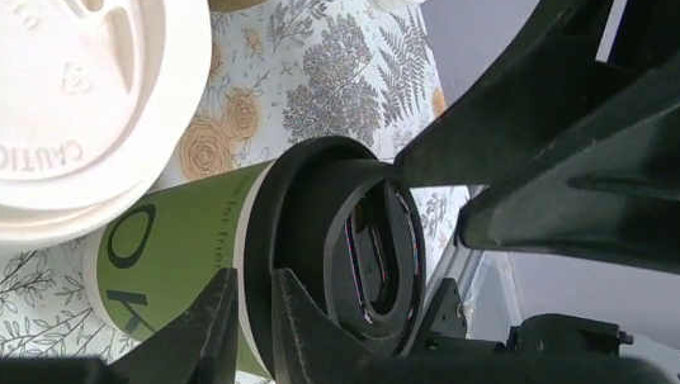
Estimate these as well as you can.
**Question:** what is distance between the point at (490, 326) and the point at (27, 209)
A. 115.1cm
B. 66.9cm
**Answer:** B

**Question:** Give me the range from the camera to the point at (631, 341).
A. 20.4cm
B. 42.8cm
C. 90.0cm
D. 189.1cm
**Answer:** B

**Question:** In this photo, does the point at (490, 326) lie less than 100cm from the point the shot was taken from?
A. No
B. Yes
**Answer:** B

